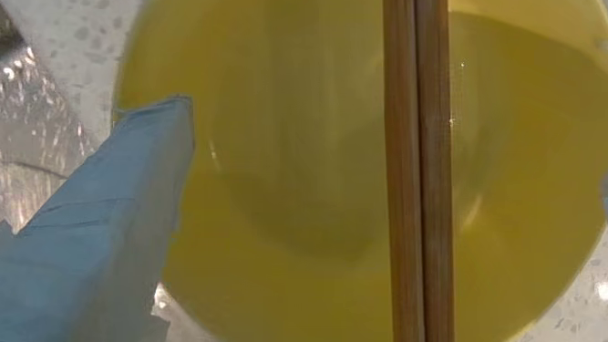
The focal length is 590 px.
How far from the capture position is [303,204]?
0.169m

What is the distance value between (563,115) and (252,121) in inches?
3.32

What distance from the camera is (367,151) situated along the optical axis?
0.568ft

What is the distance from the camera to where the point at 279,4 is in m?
0.155

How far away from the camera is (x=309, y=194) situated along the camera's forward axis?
0.170 meters

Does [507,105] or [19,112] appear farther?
[19,112]

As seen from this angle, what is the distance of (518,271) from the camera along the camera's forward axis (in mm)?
154

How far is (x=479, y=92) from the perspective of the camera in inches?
6.36

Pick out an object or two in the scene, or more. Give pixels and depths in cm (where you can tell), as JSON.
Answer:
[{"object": "brown chopsticks", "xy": [416, 193]}, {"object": "pale-yellow bowl", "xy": [291, 177], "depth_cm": 16.8}]

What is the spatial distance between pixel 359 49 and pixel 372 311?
0.074m

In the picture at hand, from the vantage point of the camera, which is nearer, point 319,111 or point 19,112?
point 319,111

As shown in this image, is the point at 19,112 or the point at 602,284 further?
the point at 19,112

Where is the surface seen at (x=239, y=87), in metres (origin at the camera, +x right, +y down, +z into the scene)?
(-0.017, -0.023, 0.160)

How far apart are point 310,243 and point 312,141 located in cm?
2.9

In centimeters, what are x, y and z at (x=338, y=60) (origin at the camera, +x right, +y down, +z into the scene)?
(1.0, -3.2, 16.7)

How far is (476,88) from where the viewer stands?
16.2cm

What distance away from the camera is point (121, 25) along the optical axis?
0.582 ft
